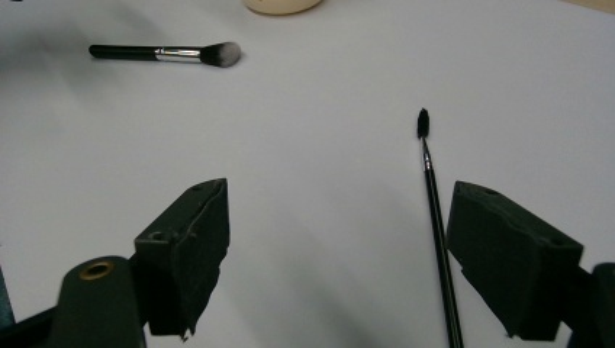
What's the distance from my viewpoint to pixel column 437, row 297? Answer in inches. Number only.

5.8

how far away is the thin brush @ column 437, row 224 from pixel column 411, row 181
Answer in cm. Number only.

3.1

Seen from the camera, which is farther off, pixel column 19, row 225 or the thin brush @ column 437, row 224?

pixel column 19, row 225

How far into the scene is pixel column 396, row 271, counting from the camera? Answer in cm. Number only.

15.8

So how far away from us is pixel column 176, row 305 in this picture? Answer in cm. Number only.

6.7

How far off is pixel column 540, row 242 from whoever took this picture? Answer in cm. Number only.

6.5

